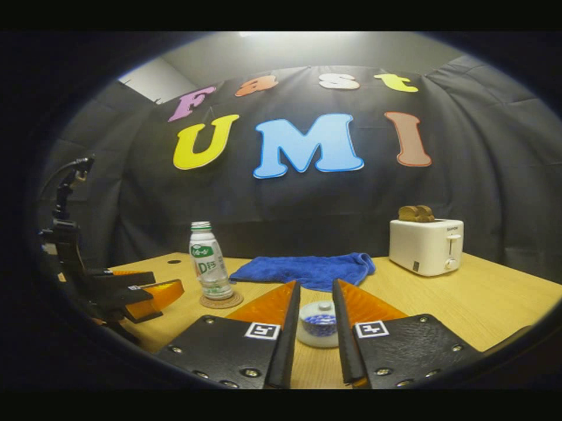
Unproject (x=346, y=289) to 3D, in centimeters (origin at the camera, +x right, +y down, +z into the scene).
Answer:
(4.4, 6.0, 11.5)

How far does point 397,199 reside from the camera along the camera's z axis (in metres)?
0.547

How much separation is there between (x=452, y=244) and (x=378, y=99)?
63.0cm

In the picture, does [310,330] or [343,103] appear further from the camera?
[343,103]

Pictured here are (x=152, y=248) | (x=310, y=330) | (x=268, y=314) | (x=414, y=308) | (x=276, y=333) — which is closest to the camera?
(x=276, y=333)

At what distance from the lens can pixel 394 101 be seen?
0.535 metres

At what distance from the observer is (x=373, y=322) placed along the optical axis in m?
0.064

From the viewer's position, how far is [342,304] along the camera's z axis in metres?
0.094

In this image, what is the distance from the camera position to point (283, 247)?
659mm

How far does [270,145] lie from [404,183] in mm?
478

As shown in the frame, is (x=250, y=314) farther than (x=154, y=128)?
No

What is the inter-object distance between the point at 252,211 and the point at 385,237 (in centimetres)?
46.7

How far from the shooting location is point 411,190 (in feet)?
1.746

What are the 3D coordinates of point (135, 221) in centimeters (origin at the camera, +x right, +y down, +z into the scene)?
(-74.6, 4.0, 77.1)

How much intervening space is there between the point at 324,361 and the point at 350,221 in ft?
1.659

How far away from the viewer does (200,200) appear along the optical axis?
2.408 ft

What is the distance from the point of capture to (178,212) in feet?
2.530

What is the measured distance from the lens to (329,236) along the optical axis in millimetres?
613

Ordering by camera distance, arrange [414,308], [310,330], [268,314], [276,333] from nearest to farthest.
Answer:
[276,333], [268,314], [310,330], [414,308]

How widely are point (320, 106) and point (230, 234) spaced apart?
638mm

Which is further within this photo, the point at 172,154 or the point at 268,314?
the point at 172,154

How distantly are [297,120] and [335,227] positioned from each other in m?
0.450

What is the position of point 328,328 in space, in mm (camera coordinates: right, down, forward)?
(48, 141, 164)
